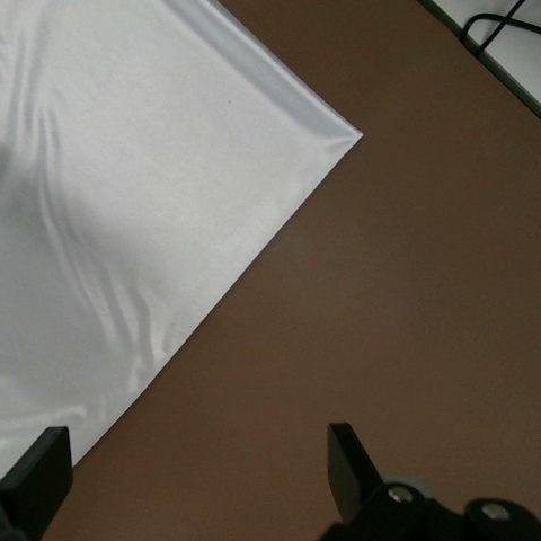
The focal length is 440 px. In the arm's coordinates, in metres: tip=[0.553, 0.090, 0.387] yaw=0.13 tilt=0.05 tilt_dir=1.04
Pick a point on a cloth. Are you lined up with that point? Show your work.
Cloth: at (144, 141)
Where the gripper would land: (209, 295)
Error right in the picture ~ -0.076 m
Error up in the picture ~ 0.189 m
Picture right, in the arm's axes = (cos(yaw), sin(yaw)) = (cos(0.13), sin(0.13)) = (0.992, 0.130)
Picture up, in the arm's axes = (-sin(yaw), cos(yaw)) = (-0.130, 0.992)
Move = error right * picture right + error up * picture up = -0.076 * (0.992, 0.130) + 0.189 * (-0.130, 0.992) = (-0.100, 0.178) m
Goal = tip + move = (0.553, 0.090) + (-0.100, 0.178) = (0.453, 0.268) m
Distance to move = sqrt((-0.100)**2 + 0.178**2) = 0.204 m
Lined up (within 0.02 m)? 0.204 >= 0.02, so no
